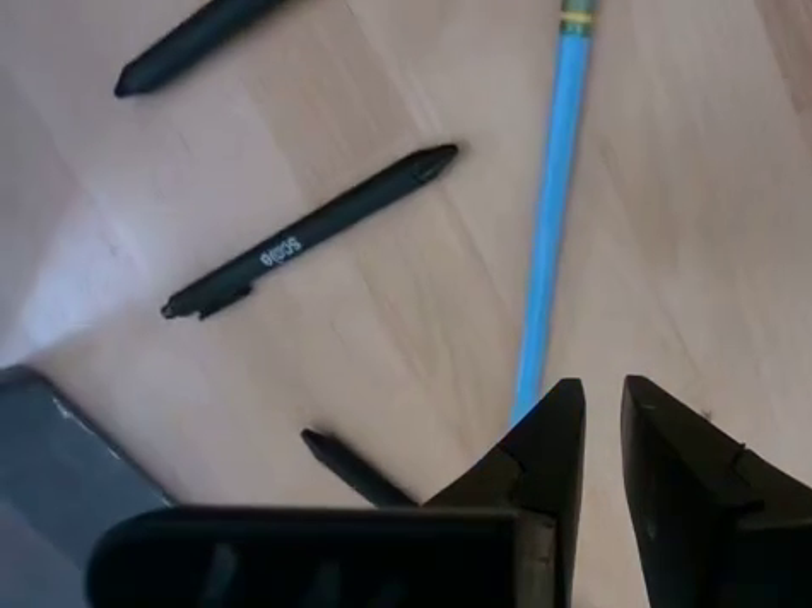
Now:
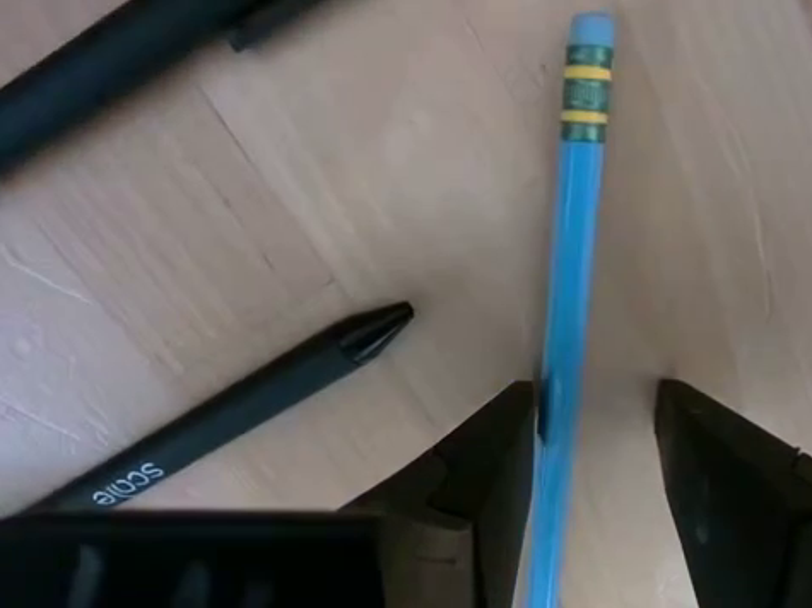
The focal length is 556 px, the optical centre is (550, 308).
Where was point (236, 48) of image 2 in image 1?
out of view
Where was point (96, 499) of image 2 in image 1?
[262, 260]
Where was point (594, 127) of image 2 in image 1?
[580, 25]
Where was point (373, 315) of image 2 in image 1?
[432, 151]
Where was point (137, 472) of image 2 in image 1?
[286, 243]
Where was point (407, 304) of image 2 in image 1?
[454, 146]
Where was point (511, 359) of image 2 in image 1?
[523, 191]
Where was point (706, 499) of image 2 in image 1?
on the gripper
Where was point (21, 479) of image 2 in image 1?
[218, 248]
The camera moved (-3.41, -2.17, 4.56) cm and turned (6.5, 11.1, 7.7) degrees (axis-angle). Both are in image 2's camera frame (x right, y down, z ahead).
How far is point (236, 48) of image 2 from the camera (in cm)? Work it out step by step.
Match in image 1: out of view, so can't triangulate
Depth by eye ~ 9.4 cm
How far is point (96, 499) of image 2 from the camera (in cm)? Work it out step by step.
Match in image 1: (262, 260)
Lens distortion: small
Corrected for the turn = (262, 260) rotated by (-6.5, -11.1, -7.7) degrees = (108, 373)
Disparity in y = 373 - 499 = -126 px
Pixels from centre = 373 - 308 = 65 px
Depth = (focal length * move down - pixels from centre * move ahead) / disparity = (556 * (-2.17) - 65 * 4.56) / (-126) = (-1206.52 - 296.4) / (-126) = -1502.92 / (-126) = 11.9 cm
